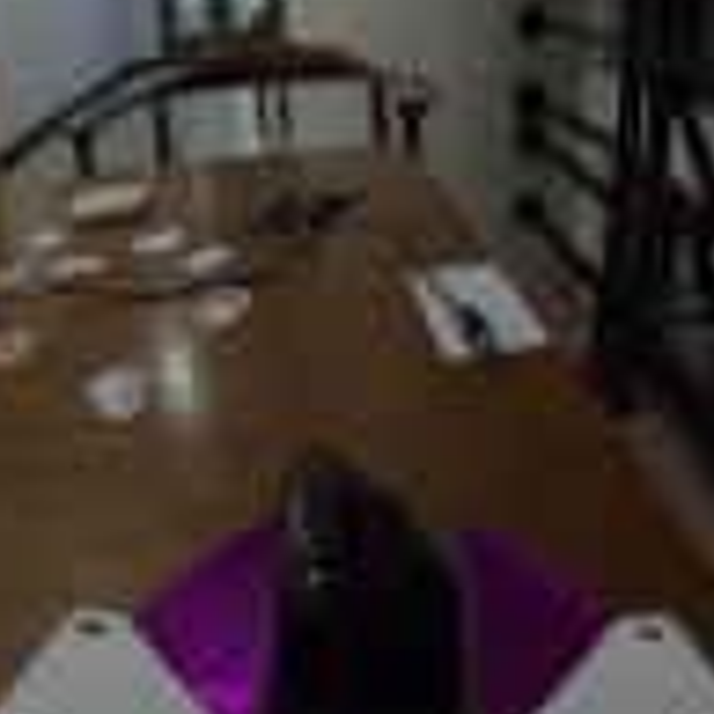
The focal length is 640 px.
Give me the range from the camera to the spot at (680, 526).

22.2 cm

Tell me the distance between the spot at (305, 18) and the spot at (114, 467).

154.6 cm

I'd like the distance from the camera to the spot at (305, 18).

150.8 cm

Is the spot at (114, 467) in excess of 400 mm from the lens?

no

